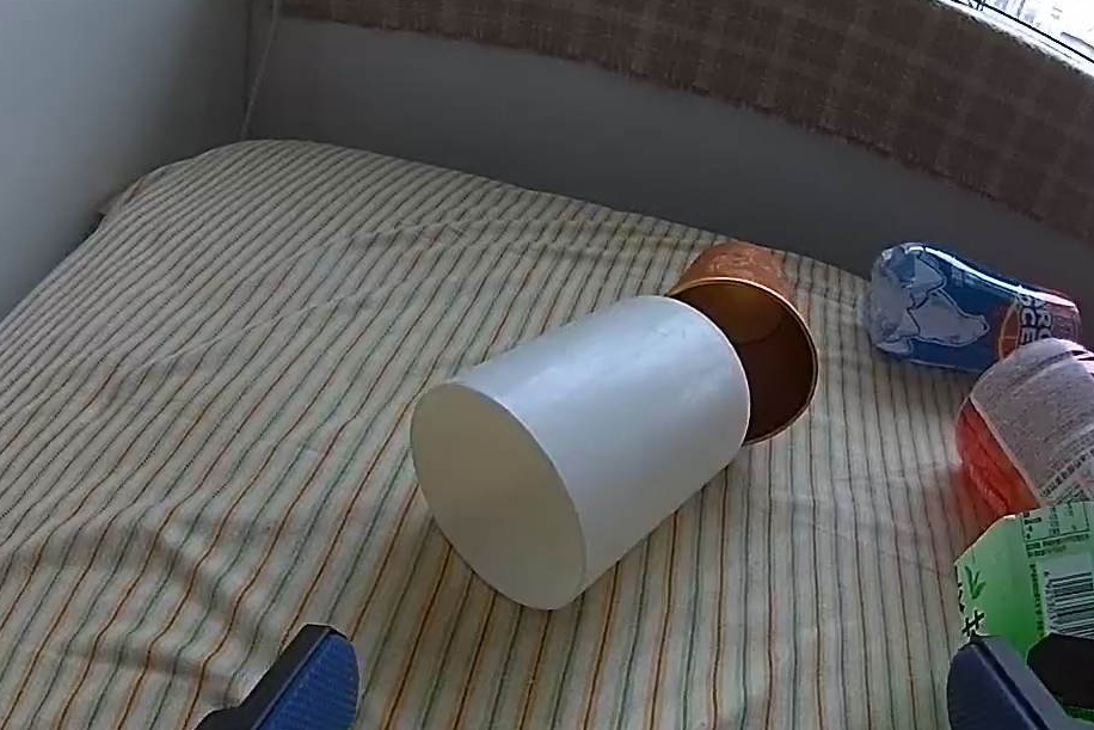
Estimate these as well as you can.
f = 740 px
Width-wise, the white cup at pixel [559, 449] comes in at 7cm.
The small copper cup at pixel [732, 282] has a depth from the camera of 26cm.
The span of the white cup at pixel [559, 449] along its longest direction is 11cm.
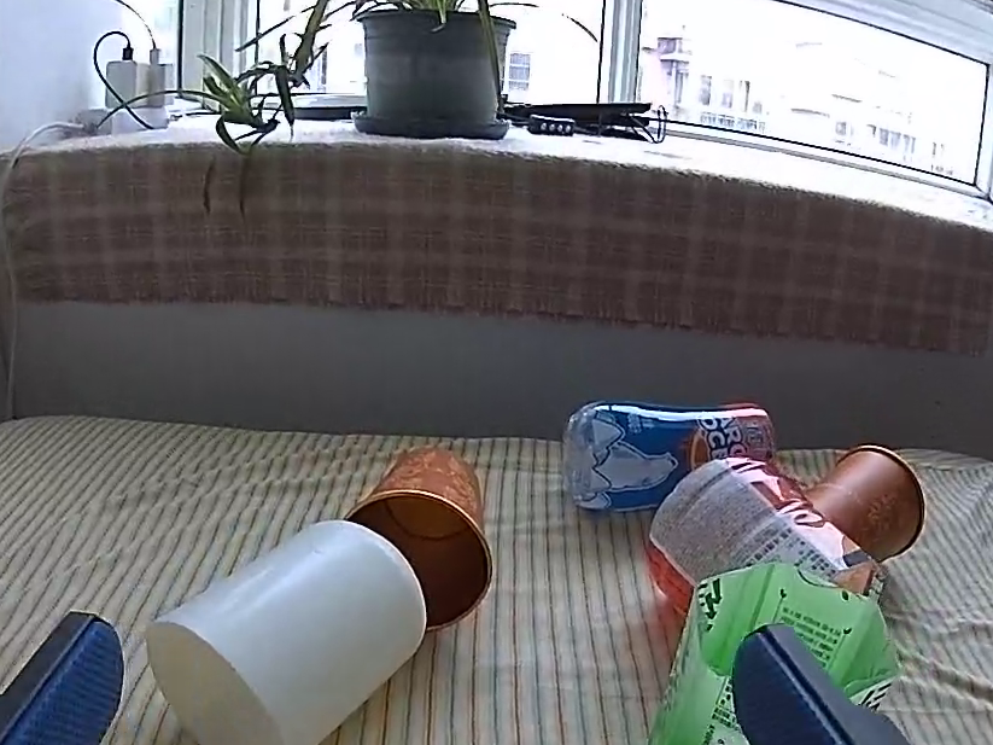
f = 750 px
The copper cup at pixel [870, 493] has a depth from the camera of 35cm.
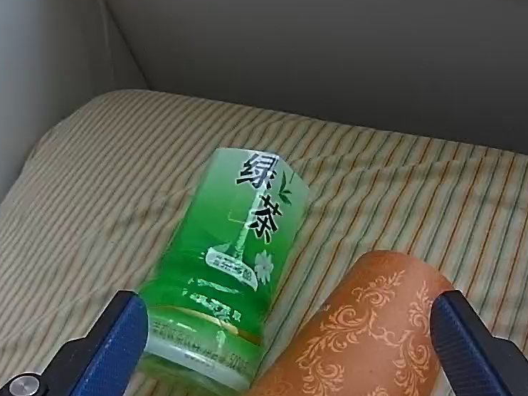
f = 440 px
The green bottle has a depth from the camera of 18cm.
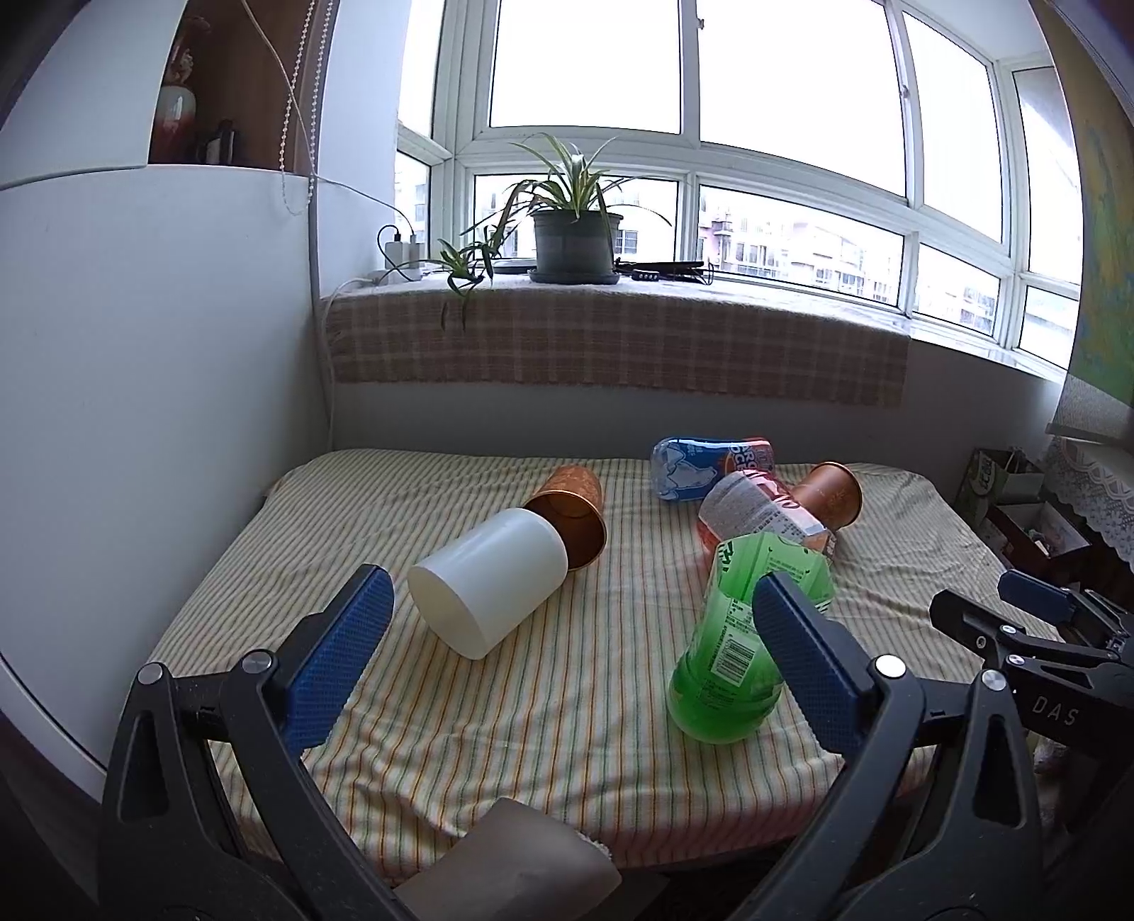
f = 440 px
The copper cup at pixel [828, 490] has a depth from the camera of 35cm.
